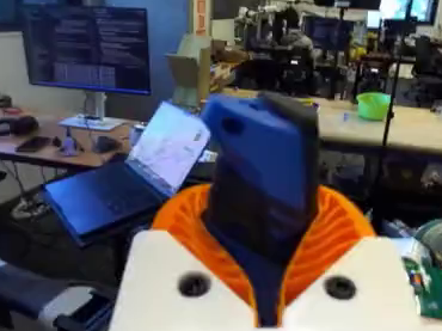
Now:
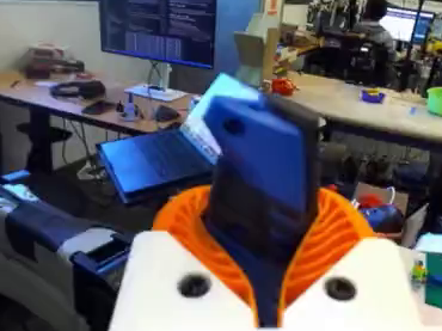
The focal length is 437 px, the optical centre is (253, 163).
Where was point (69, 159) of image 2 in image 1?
[2, 199]
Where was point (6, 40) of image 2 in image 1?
out of view
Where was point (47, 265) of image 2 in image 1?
out of view
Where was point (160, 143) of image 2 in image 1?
[108, 178]
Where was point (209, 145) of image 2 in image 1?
[159, 174]
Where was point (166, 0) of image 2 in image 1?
[95, 29]
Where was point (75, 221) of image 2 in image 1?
[51, 283]
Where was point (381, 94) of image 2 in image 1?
[315, 105]
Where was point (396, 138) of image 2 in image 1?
[332, 144]
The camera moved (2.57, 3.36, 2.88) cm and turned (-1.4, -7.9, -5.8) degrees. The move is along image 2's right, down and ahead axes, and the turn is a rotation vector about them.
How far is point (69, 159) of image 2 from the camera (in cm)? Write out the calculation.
Match in image 1: (2, 199)
Lens distortion: small
Corrected for the turn = (2, 199) rotated by (1.4, 7.9, 5.8) degrees = (75, 165)
Disparity in x = 75 - 69 = 6 px, too small to triangulate
Depth ≈ 278.2 cm
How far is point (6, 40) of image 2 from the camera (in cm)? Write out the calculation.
Match in image 1: out of view, so can't triangulate
Depth ≈ 211.6 cm
